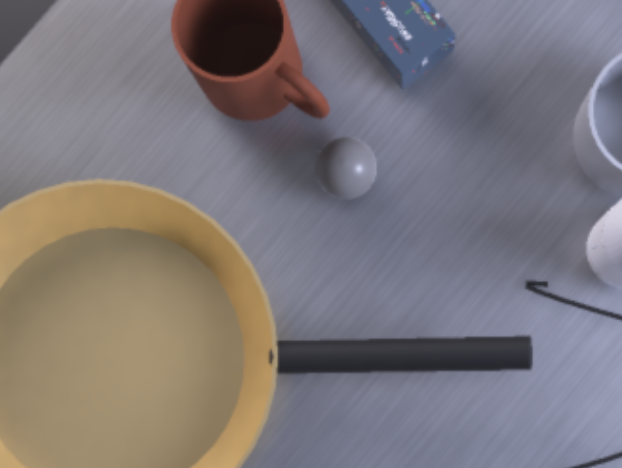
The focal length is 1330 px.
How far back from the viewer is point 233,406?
0.917 metres

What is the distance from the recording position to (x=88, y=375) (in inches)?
36.50

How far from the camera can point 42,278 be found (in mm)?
938

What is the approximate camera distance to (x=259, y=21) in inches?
37.33

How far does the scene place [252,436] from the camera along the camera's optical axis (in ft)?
2.873

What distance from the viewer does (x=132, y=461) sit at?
917 millimetres

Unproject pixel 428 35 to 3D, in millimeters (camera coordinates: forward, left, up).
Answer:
(902, -80, 135)

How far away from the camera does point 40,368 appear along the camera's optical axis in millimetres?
930

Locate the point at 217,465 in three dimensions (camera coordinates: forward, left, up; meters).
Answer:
(0.891, 0.062, -0.155)

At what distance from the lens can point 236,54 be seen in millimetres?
949

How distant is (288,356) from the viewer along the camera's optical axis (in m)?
0.877
